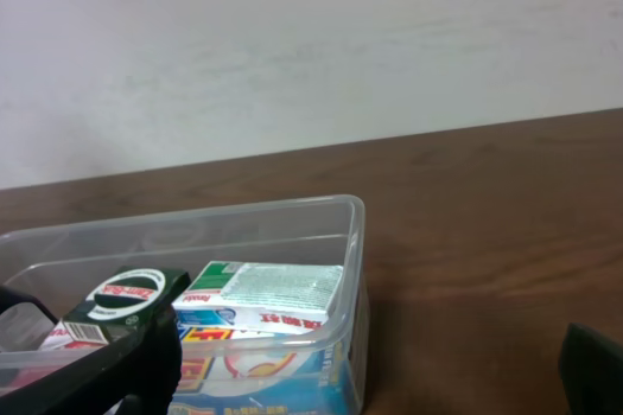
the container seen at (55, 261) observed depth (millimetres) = 331
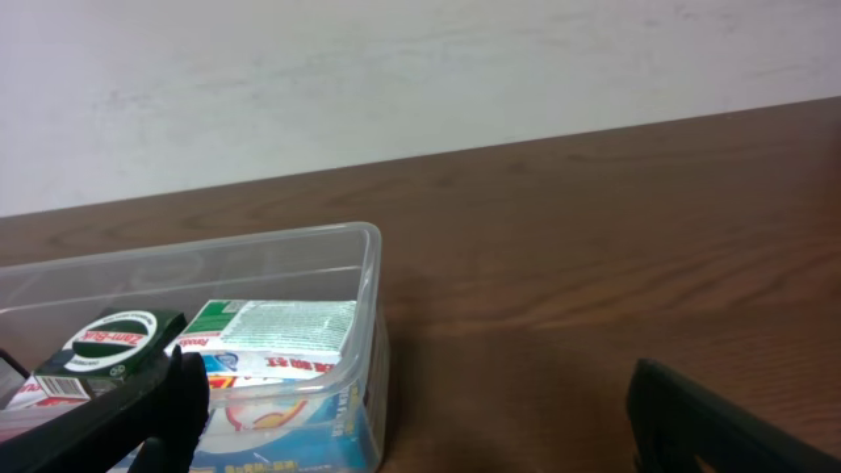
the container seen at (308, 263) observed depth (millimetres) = 303
